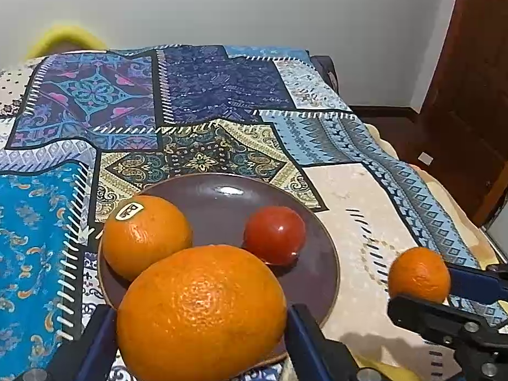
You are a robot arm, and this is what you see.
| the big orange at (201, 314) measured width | 58 mm. |
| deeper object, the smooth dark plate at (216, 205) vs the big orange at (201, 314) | The smooth dark plate. |
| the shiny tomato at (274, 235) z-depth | 254 mm. |
